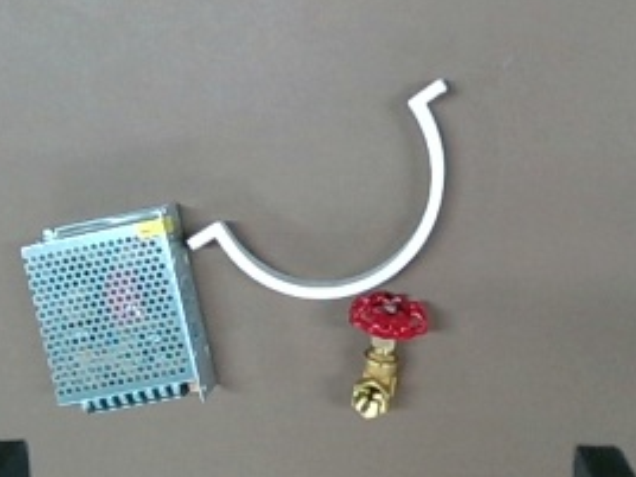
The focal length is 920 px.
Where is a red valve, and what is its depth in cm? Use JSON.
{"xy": [380, 314], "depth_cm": 58.7}
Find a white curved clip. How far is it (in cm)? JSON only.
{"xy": [312, 290], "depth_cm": 60.6}
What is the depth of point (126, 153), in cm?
63.1
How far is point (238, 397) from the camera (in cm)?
63.6
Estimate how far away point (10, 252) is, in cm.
64.4
